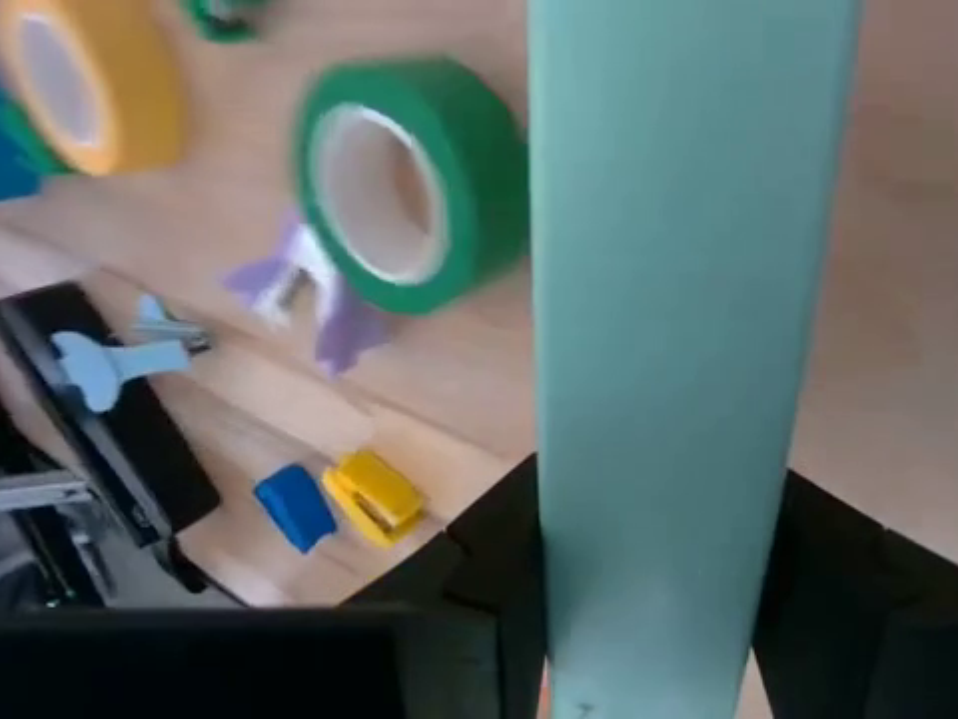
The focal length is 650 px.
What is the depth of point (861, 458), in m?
0.147
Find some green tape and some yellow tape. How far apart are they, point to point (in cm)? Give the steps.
Green tape: pixel (414, 102), depth ≈ 14.3 cm
Yellow tape: pixel (88, 60), depth ≈ 20.2 cm
Gap across the image ≈ 12.4 cm
Depth gap = 20.2 − 14.3 = 5.9 cm
Distance = √(gap across the image² + depth gap²) = √(12.4² + 5.9²) = 13.7 cm
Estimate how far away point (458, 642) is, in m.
0.049
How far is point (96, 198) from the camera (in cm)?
30.8
